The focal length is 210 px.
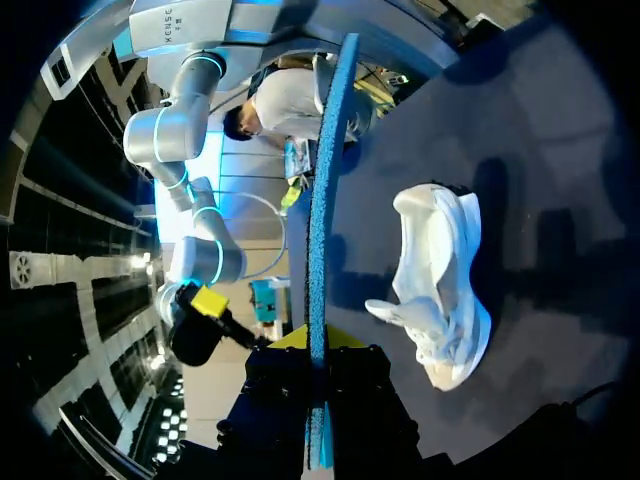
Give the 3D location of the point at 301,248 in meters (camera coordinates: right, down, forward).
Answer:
(-0.072, 0.015, 0.902)

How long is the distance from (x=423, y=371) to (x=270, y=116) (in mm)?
1044

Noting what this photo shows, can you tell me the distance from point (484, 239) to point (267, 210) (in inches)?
84.05

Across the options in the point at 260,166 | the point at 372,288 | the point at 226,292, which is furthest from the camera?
the point at 226,292

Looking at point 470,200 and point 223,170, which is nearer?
point 470,200

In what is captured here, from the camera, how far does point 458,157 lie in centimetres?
25.1

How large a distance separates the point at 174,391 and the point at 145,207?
5261 mm

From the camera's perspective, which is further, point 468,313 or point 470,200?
point 470,200

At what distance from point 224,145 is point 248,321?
196.4cm

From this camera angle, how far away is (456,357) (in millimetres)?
192

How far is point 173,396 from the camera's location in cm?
376.6

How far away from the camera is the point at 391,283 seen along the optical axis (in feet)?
1.336

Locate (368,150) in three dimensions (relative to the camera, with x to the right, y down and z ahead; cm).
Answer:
(12.0, -22.7, 46.4)

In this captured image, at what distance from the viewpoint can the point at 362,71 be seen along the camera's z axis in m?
1.458

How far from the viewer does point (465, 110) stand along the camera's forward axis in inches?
8.55

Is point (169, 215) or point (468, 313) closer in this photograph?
point (468, 313)

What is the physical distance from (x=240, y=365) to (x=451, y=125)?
2.921 m

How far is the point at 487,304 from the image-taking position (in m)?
0.214

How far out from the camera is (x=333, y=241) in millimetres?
642

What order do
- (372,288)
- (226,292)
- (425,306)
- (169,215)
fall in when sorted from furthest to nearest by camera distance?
(226,292)
(169,215)
(372,288)
(425,306)

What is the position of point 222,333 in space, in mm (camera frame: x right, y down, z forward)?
(-142, 131, 271)

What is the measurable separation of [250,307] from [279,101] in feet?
7.164

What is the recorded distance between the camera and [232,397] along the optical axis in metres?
1.858
